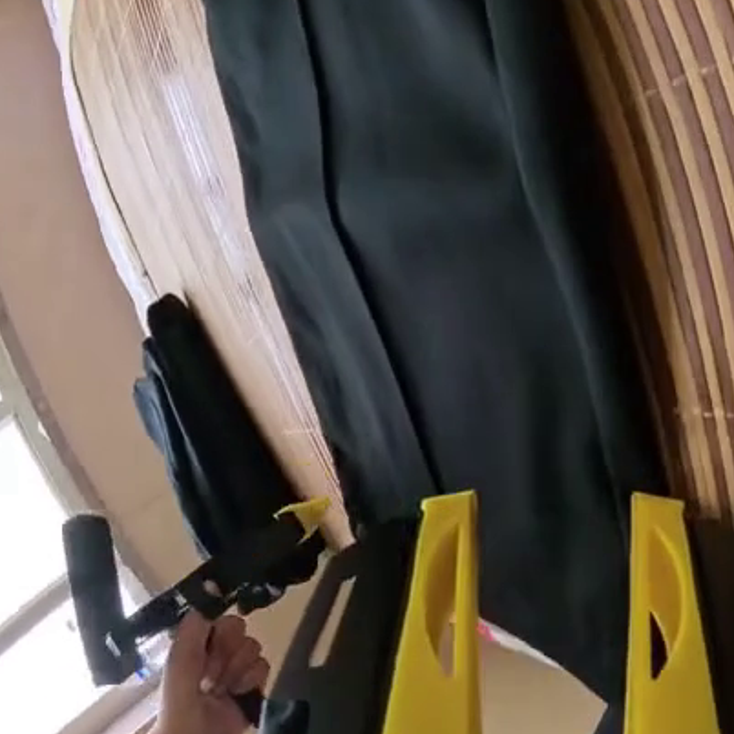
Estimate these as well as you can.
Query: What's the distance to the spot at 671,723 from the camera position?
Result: 4.9 cm
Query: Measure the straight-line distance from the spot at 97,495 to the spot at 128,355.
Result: 30.6 cm
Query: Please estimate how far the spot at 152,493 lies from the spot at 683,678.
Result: 125.2 cm
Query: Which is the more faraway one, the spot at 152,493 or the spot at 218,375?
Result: The spot at 152,493
